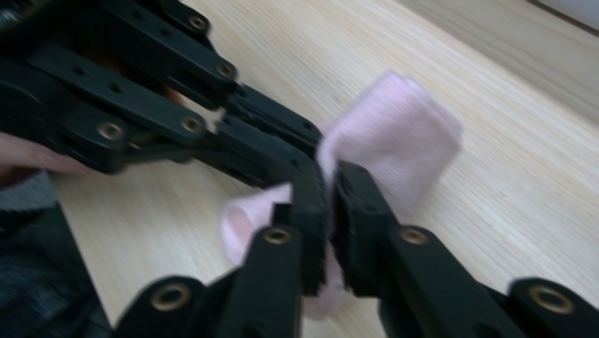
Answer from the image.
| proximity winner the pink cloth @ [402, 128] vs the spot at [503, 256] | the pink cloth @ [402, 128] |
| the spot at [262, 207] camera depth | 3.6 inches |
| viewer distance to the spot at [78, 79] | 3.4 inches |
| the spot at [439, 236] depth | 5.0 inches |
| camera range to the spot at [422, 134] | 3.3 inches |
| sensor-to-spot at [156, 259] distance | 5.6 inches |
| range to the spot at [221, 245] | 5.6 inches |
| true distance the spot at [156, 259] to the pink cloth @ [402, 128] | 4.8 inches |
